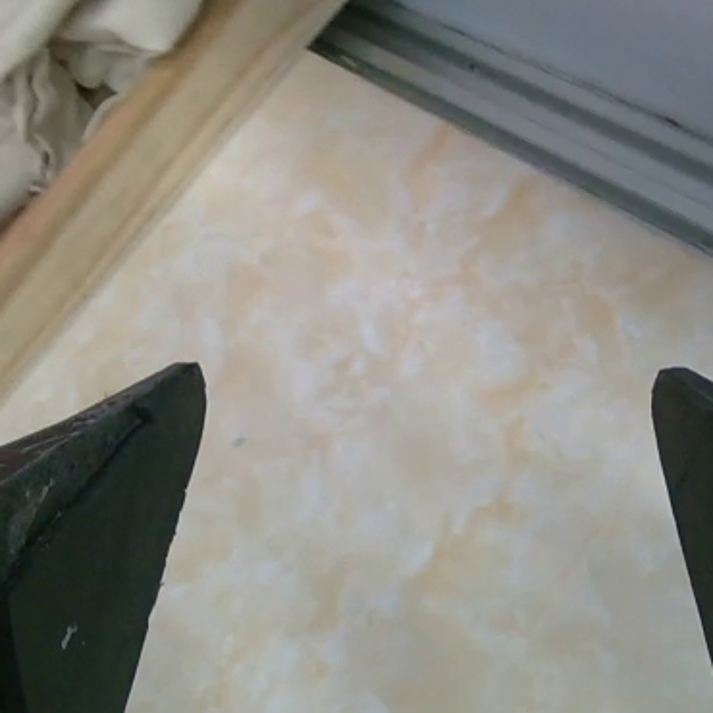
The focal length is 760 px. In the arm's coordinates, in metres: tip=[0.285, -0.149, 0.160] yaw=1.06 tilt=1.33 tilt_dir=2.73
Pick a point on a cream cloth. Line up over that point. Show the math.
Cream cloth: pixel (26, 29)
Spot straight below the gripper: (580, 497)
Offset right in the picture ~ -0.202 m
Offset up in the picture ~ 0.191 m
Picture right, in the arm's axes = (cos(yaw), sin(yaw)) = (cos(1.06), sin(1.06)) = (0.489, 0.872)
Picture up, in the arm's axes = (-sin(yaw), cos(yaw)) = (-0.872, 0.489)
Move = offset right * picture right + offset up * picture up = -0.202 * (0.489, 0.872) + 0.191 * (-0.872, 0.489) = (-0.265, -0.083) m
Goal = tip + move = (0.285, -0.149) + (-0.265, -0.083) = (0.020, -0.232) m
Distance to move = sqrt((-0.265)**2 + (-0.083)**2) = 0.278 m
Lined up before moving (within 0.02 m)? 0.278 >= 0.02, so no
